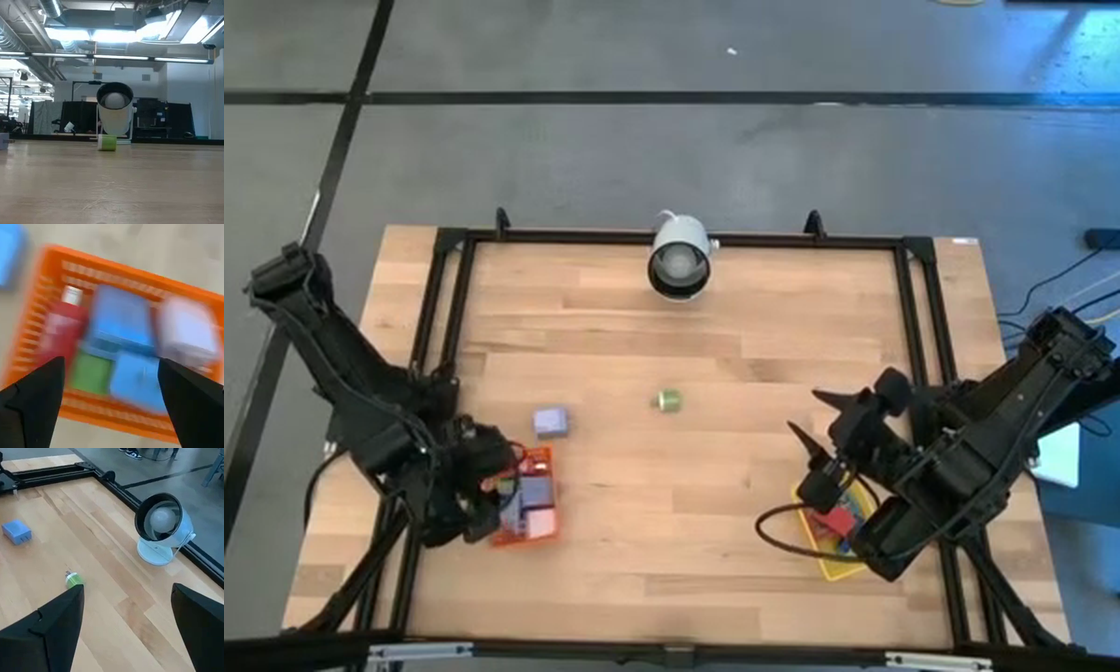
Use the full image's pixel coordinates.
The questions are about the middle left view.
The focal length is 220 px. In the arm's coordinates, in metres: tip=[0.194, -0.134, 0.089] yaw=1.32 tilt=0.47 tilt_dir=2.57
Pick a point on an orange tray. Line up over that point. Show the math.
Orange tray: at (29, 326)
Going straight down, the gripper lands at: (93, 361)
Offset right in the picture: about -0.046 m
Offset up in the picture: about 0.026 m
Picture right, in the arm's axes = (cos(yaw), sin(yaw)) = (cos(1.32), sin(1.32)) = (0.248, 0.969)
Picture up, in the arm's axes = (-sin(yaw), cos(yaw)) = (-0.969, 0.248)
Move = offset right * picture right + offset up * picture up = -0.046 * (0.248, 0.969) + 0.026 * (-0.969, 0.248) = (-0.037, -0.038) m
New position = tip + move = (0.194, -0.134) + (-0.037, -0.038) = (0.157, -0.172) m
Distance to move = sqrt((-0.037)^2 + (-0.038)^2) = 0.053 m
Already lined up (within 0.02 m)? 0.053 >= 0.02, so no
